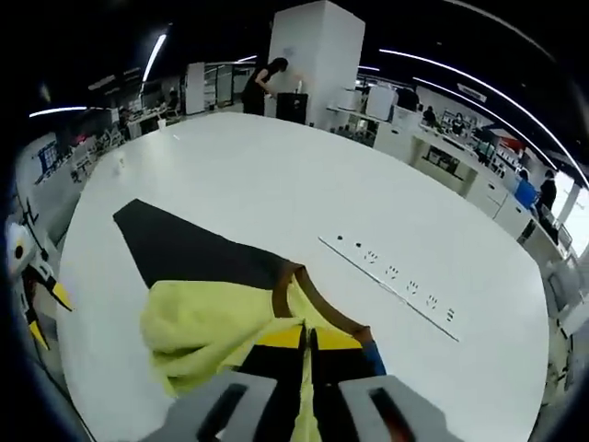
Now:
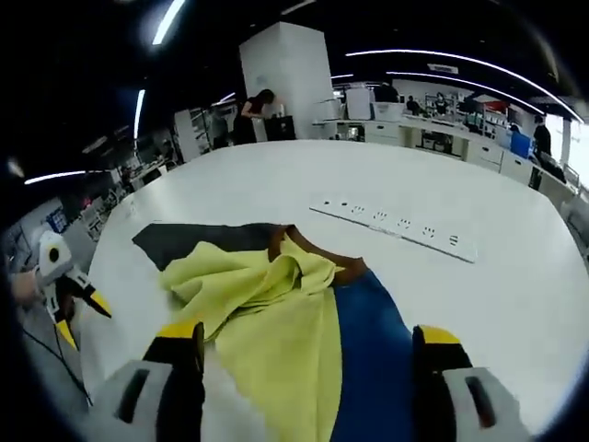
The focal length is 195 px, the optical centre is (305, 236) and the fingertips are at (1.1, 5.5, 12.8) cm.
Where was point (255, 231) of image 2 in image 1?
[258, 260]
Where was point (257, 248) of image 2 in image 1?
[258, 285]
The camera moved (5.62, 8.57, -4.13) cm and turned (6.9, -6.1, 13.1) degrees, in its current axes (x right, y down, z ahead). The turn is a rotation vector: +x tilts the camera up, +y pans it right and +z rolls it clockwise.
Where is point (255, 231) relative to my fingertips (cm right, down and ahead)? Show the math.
In image 1: (258, 260)
Lens distortion: small
With the camera's turn undone = (258, 260) rotated by (-6.9, 6.1, -13.1) degrees = (288, 291)
Parallax in y = 291 - 231 = 60 px
Pixels from centre = 291 - 236 = 55 px
Depth = (focal length * move down - pixels from centre * move ahead) / parallax = (195 * 8.57 - 55 * (-4.13)) / 60 = (1671.15 - (-227.15)) / 60 = 1898.3 / 60 = 31.6 cm
Right of the camera ~ -8.3 cm
Down from the camera ~ -0.9 cm
Offset = (right, down, depth) - fingertips = (-8.3, -0.9, 31.6) - (1.1, 5.5, 12.8) = (-9.4, -6.4, 18.8) cm
Between the fingers? no
